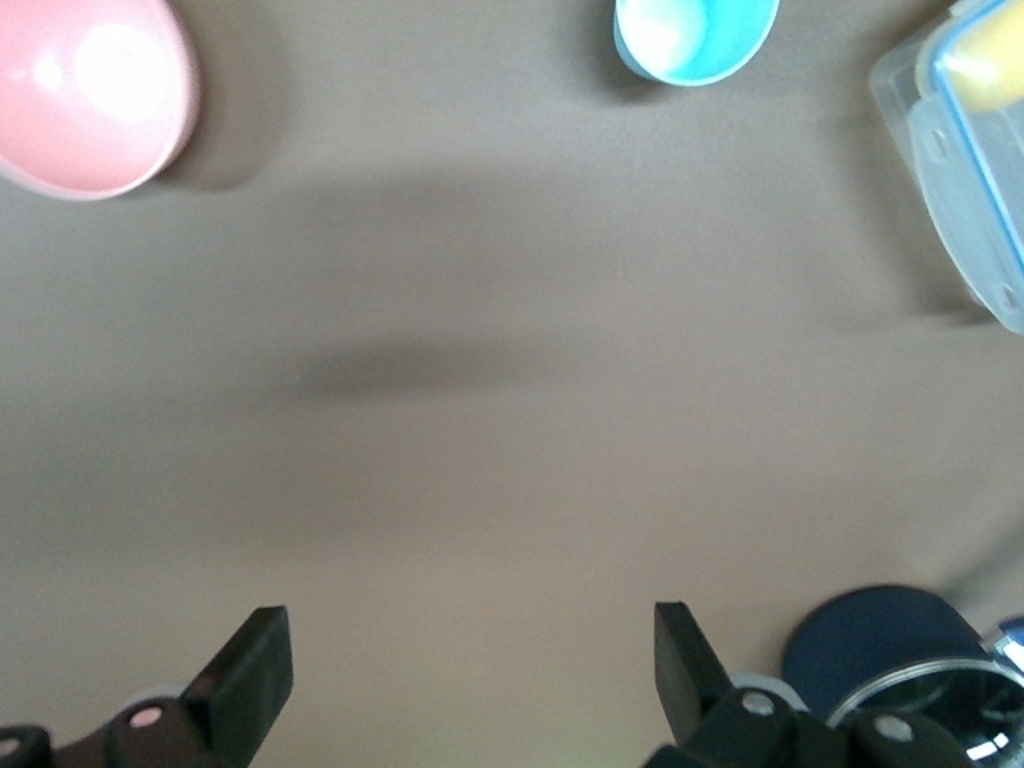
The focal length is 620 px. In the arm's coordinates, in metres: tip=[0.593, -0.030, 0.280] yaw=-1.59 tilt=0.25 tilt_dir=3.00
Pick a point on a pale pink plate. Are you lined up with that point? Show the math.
Pale pink plate: at (98, 72)
Where the gripper would land: (508, 324)
Error right in the image ≈ -0.248 m
Error up in the image ≈ 0.161 m
Image right, in the arm's axes = (cos(yaw), sin(yaw)) = (cos(-1.59), sin(-1.59)) = (-0.019, -1.000)
Image up, in the arm's axes = (-sin(yaw), cos(yaw)) = (1.000, -0.019)
Move = error right × image right + error up × image up = -0.248 × (-0.019, -1.000) + 0.161 × (1.000, -0.019) = (0.166, 0.245) m
New position = tip + move = (0.593, -0.030) + (0.166, 0.245) = (0.759, 0.215) m
Distance to move = √(0.166² + 0.245²) = 0.296 m
Lined up (within 0.02 m)? 0.296 ≥ 0.02, so no
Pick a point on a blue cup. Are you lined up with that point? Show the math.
Blue cup: at (674, 40)
Where the gripper would land: (508, 324)
Error right in the image ≈ 0.100 m
Error up in the image ≈ 0.175 m
Image right, in the arm's axes = (cos(yaw), sin(yaw)) = (cos(-1.59), sin(-1.59)) = (-0.019, -1.000)
Image up, in the arm's axes = (-sin(yaw), cos(yaw)) = (1.000, -0.019)
Move = error right × image right + error up × image up = 0.100 × (-0.019, -1.000) + 0.175 × (1.000, -0.019) = (0.173, -0.103) m
New position = tip + move = (0.593, -0.030) + (0.173, -0.103) = (0.766, -0.133) m
Distance to move = √(0.173² + (-0.103)²) = 0.201 m
Lined up (within 0.02 m)? 0.201 ≥ 0.02, so no
